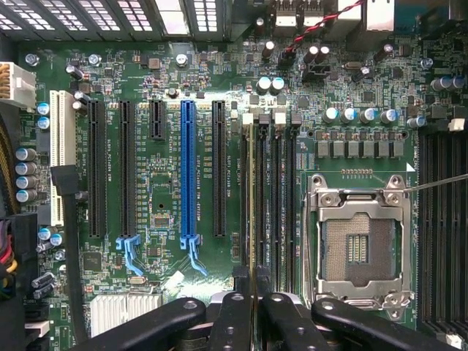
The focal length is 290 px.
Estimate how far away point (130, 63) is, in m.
0.195
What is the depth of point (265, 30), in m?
0.194
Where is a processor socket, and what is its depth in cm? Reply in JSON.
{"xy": [361, 267], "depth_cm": 19.7}
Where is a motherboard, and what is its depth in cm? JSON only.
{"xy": [221, 159], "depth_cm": 19.4}
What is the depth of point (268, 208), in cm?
19.6
